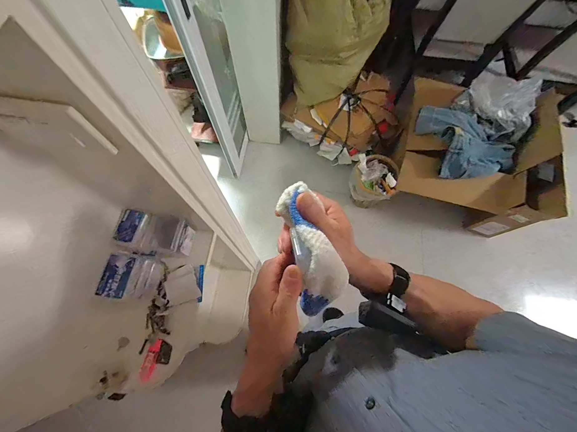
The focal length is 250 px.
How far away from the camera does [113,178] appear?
0.500 meters

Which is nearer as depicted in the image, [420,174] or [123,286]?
[123,286]

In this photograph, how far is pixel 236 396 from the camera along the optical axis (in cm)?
28.9

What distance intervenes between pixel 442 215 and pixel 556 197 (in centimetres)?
48.3

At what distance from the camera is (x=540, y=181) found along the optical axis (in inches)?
48.42

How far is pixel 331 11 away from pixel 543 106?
1132 millimetres

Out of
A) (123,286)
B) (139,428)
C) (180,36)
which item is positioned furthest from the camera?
(139,428)

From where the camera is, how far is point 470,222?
1.484 metres

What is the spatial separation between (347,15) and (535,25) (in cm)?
113.6

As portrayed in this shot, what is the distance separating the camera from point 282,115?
158.0cm

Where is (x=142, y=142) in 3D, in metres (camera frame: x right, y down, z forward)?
(-0.180, -0.091, 0.309)

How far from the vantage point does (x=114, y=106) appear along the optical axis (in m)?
0.258

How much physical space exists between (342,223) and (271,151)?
1590 mm

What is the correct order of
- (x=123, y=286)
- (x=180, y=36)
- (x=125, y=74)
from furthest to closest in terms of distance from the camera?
(x=180, y=36) > (x=123, y=286) > (x=125, y=74)

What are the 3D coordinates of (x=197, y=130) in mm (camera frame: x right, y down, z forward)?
(-637, -597, 1738)

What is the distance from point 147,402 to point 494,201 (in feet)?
7.596

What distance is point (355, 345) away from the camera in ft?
1.281

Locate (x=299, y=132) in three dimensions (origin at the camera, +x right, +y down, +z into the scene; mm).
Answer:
(69, -540, 1599)

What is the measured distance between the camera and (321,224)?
0.966ft

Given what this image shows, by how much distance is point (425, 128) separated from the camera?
128.3 centimetres

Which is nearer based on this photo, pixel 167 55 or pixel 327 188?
pixel 167 55

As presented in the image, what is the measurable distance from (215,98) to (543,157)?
5.295ft

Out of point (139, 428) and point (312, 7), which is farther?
point (139, 428)
